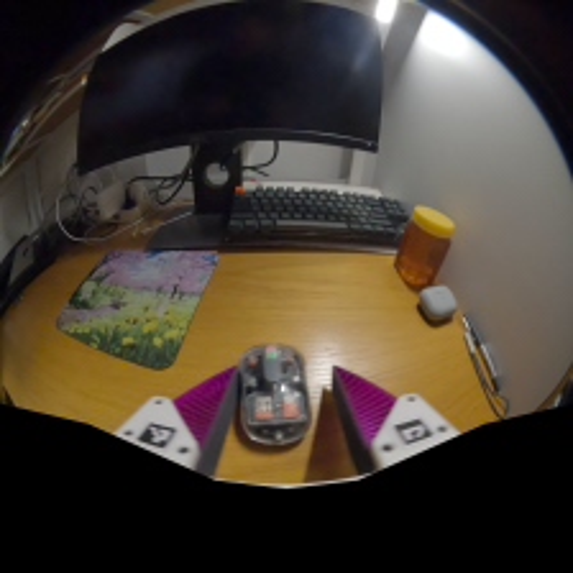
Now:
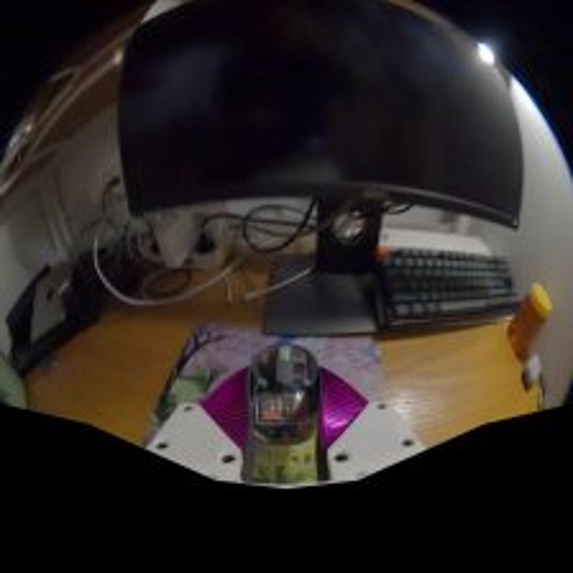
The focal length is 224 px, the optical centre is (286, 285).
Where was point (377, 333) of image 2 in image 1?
[222, 247]
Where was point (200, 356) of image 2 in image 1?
[104, 267]
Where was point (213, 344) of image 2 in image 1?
[113, 259]
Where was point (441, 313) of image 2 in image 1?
[278, 228]
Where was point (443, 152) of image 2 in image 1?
[254, 98]
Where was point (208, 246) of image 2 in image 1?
[131, 204]
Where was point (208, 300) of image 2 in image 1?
[121, 237]
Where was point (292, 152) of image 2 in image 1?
[152, 126]
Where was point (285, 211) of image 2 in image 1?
hidden
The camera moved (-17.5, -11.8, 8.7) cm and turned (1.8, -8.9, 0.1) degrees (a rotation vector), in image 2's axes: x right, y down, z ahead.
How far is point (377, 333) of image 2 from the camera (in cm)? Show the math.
In image 1: (222, 247)
Lens distortion: too large to triangulate
Depth by eye ≈ 29.4 cm
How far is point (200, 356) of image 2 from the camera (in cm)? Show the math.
In image 1: (104, 267)
Lens distortion: too large to triangulate
Depth by eye ≈ 27.4 cm
